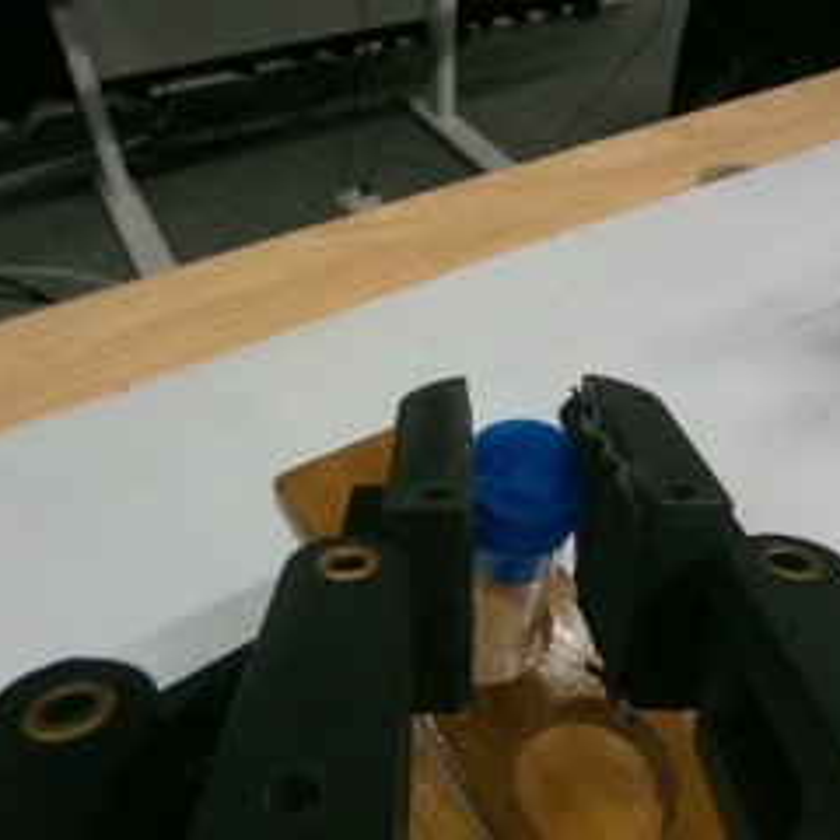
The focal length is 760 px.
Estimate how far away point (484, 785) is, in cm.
10.6
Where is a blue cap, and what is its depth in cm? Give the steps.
Location: (526, 491)
Opposite edges: (524, 420), (531, 578)
Apparent span = sqrt((531 - 524)^2 + (578 - 420)^2) = 158 px
Real span ≈ 1.9 cm
Distance from the camera = focal length * real span / apparent span = 760 * 1.9 / 158 = 9.1 cm
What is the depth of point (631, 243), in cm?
35.7
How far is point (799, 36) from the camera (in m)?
1.35
